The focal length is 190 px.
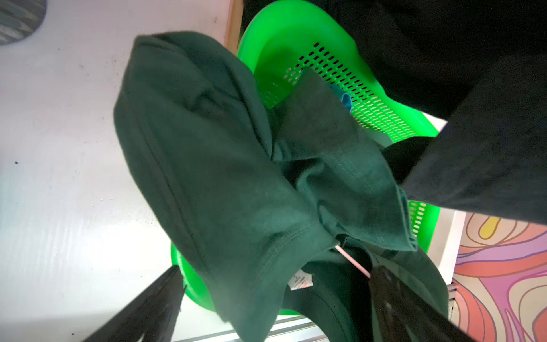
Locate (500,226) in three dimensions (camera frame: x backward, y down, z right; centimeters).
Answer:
(-58.5, 16.6, 69.3)

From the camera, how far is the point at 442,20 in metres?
0.152

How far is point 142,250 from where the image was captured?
0.698 feet

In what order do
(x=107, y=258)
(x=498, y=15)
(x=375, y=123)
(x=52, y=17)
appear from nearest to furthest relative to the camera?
(x=498, y=15) < (x=52, y=17) < (x=107, y=258) < (x=375, y=123)

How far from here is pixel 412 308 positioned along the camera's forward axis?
66mm

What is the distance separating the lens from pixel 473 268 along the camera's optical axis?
2.034ft

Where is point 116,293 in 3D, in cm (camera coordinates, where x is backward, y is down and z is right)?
(-20.6, 12.7, -17.1)

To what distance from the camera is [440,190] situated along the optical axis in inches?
4.50

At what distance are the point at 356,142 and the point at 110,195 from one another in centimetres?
23.7

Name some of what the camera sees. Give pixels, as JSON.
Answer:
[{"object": "green shirt", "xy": [237, 177]}]

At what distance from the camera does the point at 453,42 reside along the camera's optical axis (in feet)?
0.485

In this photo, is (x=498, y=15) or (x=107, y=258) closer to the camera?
(x=498, y=15)

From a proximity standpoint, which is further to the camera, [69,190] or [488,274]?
[488,274]

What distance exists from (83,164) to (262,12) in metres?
0.209

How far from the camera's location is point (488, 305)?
57.7 cm

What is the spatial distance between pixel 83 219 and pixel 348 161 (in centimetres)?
25.1

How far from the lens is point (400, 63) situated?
16.2cm

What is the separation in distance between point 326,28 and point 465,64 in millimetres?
111
